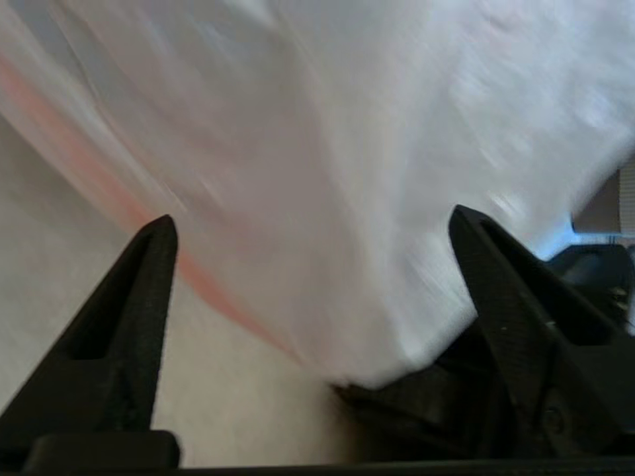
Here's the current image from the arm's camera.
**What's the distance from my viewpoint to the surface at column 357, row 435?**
19.6 in.

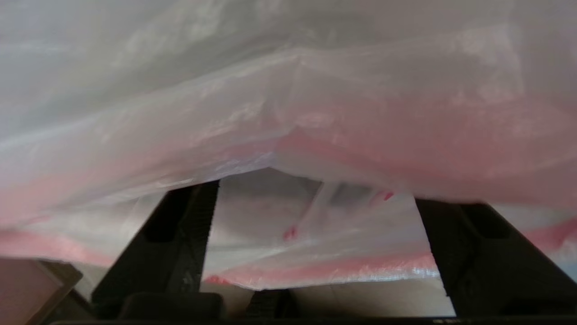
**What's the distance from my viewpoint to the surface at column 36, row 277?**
25.1 in.

